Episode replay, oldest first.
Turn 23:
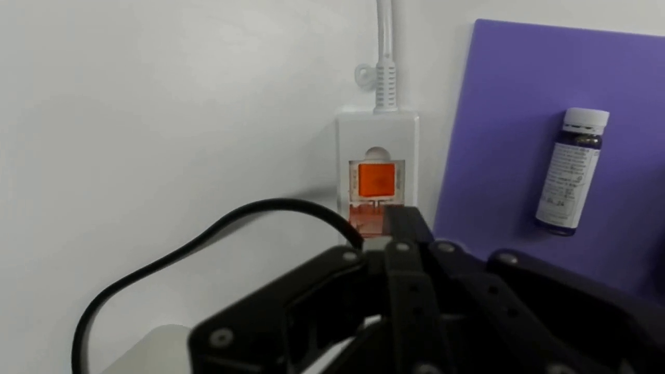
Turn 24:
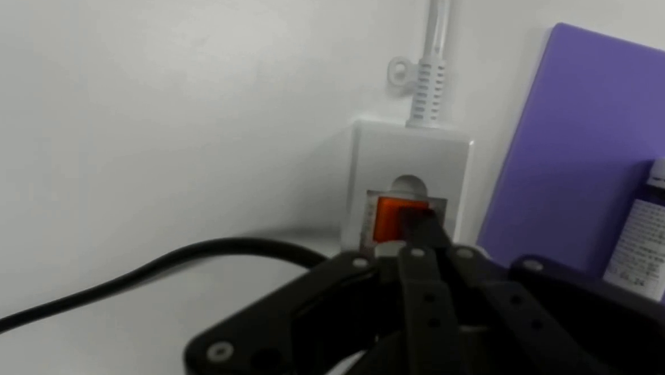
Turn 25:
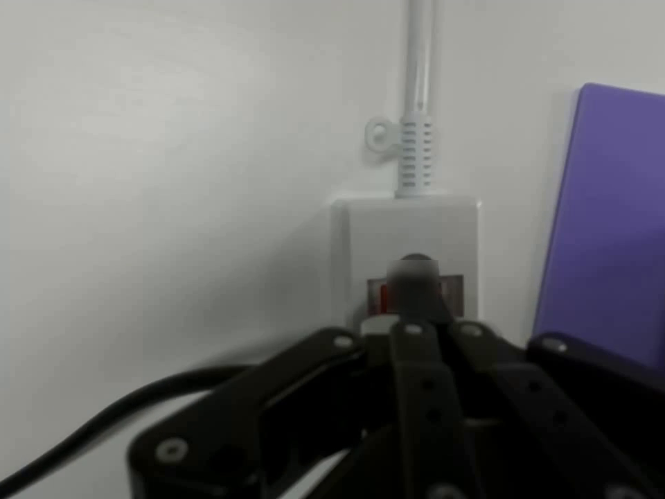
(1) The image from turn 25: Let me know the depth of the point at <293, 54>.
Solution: The point at <293, 54> lies at roughly 7.9 in from the camera.
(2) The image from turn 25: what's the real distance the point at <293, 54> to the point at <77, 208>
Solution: The distance from the point at <293, 54> to the point at <77, 208> is 4.1 in.
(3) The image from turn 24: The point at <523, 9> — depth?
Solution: The point at <523, 9> appears at a camera distance of 7.5 in.
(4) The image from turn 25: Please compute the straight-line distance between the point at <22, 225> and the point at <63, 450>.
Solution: The direct distance between the point at <22, 225> and the point at <63, 450> works out to 3.7 in.
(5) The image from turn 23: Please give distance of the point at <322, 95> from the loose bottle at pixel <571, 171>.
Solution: The Euclidean distance from the point at <322, 95> to the loose bottle at pixel <571, 171> measures 6.4 in.
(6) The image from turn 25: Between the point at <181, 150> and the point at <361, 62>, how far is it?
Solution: The point at <361, 62> and the point at <181, 150> sit about 3.2 in from each other.
